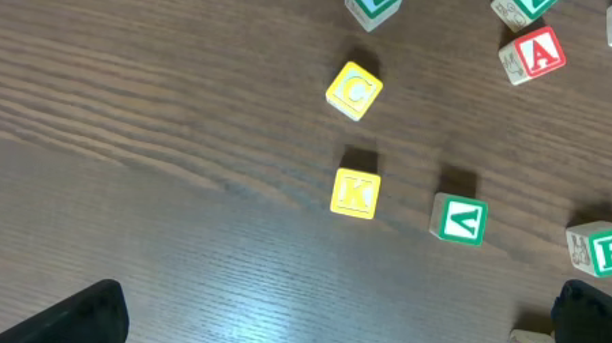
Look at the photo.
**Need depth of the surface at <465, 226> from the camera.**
29.8 cm

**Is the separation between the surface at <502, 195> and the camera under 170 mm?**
no

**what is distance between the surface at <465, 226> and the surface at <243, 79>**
19.3 cm

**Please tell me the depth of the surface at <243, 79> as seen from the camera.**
33.6 cm

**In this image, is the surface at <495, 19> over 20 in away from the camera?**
no

